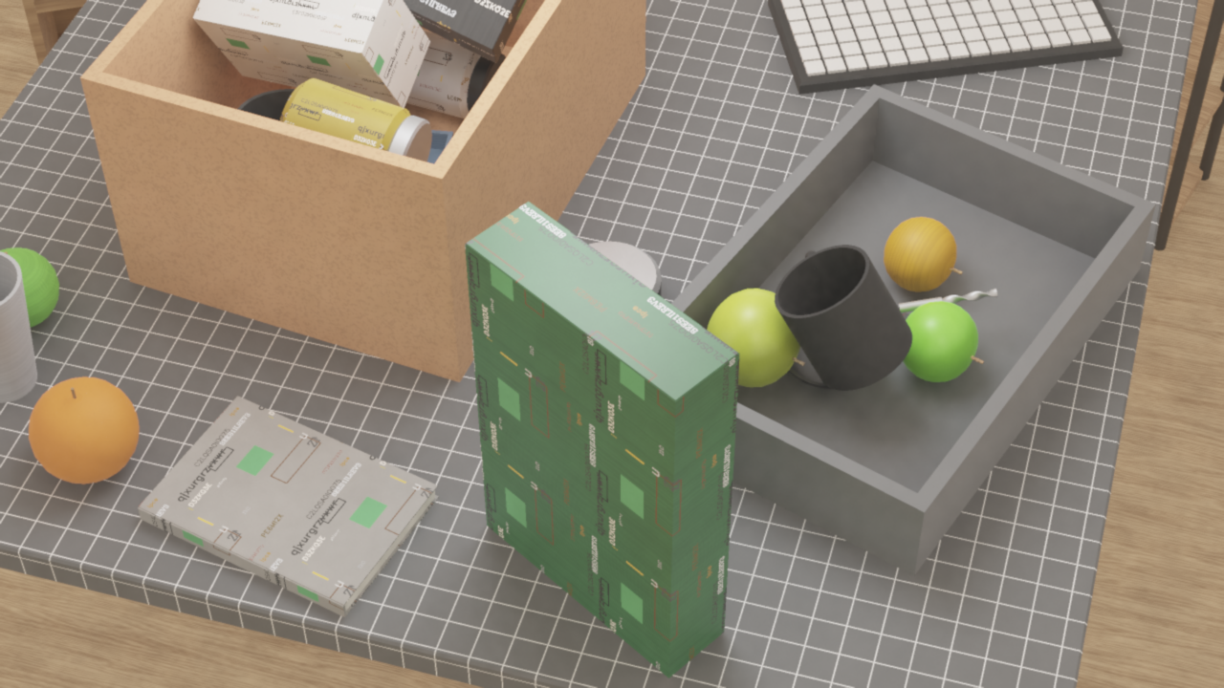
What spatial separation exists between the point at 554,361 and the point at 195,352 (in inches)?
17.87

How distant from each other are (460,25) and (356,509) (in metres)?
0.426

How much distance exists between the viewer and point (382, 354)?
1.728 metres

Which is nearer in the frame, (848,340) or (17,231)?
(848,340)

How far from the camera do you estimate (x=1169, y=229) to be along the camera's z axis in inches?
117.06

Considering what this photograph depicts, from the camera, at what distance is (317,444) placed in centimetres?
165.4

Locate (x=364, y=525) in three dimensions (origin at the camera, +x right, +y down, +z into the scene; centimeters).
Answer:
(-18.2, 13.4, 160.2)

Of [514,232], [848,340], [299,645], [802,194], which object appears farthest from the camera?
[299,645]

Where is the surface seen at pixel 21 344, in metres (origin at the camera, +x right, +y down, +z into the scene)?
(-0.454, 0.000, 1.669)

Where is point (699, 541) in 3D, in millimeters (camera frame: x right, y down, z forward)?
(58, 131, 1438)

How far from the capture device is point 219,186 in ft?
5.441

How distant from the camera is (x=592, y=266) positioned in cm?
138.4

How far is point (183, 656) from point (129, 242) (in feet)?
3.032

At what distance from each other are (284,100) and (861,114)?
1.566 ft

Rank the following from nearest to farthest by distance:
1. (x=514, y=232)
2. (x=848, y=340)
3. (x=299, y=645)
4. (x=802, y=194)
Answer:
(x=514, y=232)
(x=848, y=340)
(x=802, y=194)
(x=299, y=645)

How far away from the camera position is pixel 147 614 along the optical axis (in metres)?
2.594

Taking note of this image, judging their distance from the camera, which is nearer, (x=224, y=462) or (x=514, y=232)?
(x=514, y=232)

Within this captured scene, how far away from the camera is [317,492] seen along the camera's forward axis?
1623mm

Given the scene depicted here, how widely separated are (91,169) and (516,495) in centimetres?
57.3

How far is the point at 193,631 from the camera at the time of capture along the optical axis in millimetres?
2578

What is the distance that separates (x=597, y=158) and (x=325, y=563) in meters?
0.489

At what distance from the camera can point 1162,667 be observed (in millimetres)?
2535

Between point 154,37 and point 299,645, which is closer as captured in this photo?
point 154,37
